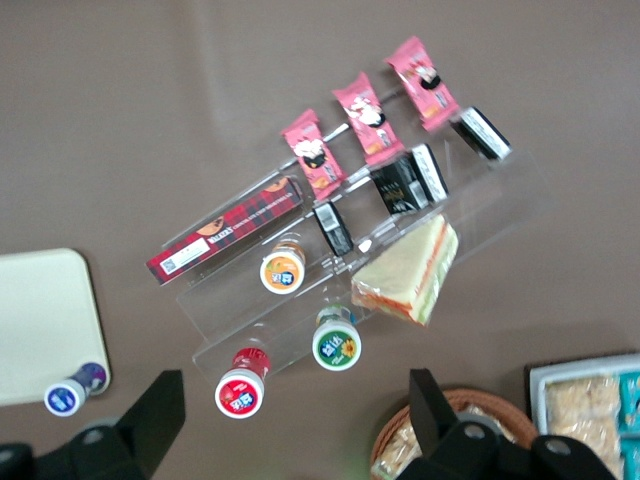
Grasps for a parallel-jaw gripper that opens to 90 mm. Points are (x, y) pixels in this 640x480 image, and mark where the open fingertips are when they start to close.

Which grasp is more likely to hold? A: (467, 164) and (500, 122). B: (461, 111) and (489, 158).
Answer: A

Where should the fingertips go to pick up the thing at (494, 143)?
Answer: [[456, 152], [495, 117]]

